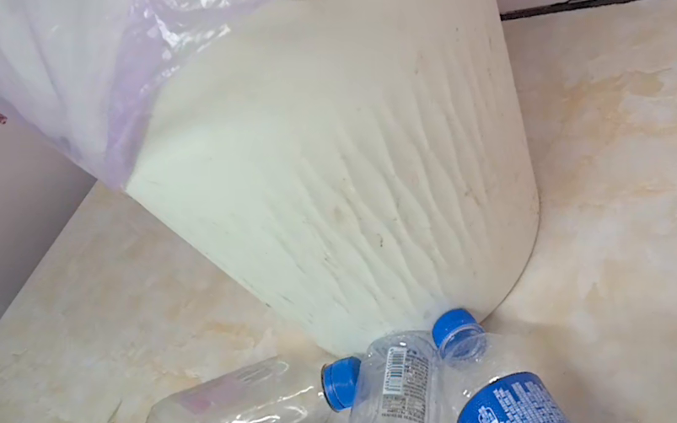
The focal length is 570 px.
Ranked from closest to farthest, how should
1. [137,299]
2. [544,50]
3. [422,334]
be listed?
[422,334] < [544,50] < [137,299]

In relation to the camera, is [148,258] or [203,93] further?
[148,258]

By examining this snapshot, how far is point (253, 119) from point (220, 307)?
0.322m

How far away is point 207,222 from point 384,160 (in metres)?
0.093

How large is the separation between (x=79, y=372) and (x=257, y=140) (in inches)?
17.09

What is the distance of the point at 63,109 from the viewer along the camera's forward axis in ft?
0.771

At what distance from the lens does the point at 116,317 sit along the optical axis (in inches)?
23.61

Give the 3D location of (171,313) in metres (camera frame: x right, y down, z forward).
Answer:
(-0.157, 0.095, 0.559)

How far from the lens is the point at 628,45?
47.1cm

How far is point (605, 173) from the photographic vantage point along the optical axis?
40.4 centimetres

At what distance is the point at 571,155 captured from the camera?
16.93 inches

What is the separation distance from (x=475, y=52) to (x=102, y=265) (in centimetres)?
52.5

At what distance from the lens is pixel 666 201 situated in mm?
364

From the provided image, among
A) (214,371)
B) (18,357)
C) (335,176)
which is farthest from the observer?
(18,357)

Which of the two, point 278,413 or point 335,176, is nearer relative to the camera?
point 335,176

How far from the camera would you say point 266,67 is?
0.224 metres

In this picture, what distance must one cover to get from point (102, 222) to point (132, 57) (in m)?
0.579

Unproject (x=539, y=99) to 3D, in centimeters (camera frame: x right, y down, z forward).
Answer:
(17.4, -8.8, 48.5)

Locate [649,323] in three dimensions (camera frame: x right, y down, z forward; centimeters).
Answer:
(18.9, 6.4, 31.9)

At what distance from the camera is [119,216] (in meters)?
0.723

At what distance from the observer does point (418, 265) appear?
32.1 cm

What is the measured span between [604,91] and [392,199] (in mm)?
265

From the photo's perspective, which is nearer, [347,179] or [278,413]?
[347,179]
